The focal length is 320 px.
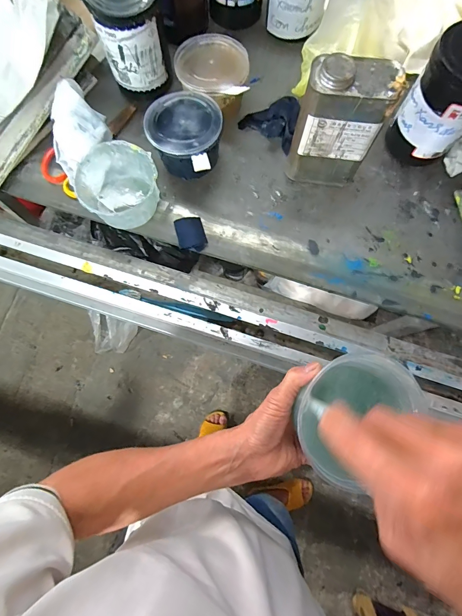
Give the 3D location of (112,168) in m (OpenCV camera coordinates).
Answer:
(-0.186, -0.218, 0.504)

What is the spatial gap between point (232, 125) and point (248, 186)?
0.395ft

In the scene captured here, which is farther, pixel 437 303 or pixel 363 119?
pixel 437 303

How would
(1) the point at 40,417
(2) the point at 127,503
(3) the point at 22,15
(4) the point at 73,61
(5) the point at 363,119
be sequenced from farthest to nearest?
1. (1) the point at 40,417
2. (4) the point at 73,61
3. (3) the point at 22,15
4. (5) the point at 363,119
5. (2) the point at 127,503

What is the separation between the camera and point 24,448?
1.12 meters

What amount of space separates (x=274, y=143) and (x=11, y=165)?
421 millimetres

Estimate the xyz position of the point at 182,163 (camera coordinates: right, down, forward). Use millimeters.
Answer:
(-73, -217, 482)

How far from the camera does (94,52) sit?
0.54m

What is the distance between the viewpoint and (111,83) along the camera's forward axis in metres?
0.57

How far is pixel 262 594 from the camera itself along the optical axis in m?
0.27

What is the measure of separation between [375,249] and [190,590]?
47.1 cm

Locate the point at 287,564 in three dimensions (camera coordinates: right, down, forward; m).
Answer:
(0.061, 0.277, 0.347)

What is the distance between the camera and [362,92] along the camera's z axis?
1.229 ft

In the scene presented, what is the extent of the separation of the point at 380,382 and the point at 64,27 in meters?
0.68

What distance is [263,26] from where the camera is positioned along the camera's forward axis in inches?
23.03

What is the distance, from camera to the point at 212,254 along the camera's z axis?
0.51 meters

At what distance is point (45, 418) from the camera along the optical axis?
1.16 m

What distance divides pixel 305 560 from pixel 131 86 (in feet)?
4.46

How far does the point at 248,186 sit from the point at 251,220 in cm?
5.8

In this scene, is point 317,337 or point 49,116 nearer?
point 317,337

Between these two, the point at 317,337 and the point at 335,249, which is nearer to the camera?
the point at 317,337

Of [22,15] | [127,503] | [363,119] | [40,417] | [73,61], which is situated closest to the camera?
[127,503]

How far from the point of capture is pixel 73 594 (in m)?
0.20
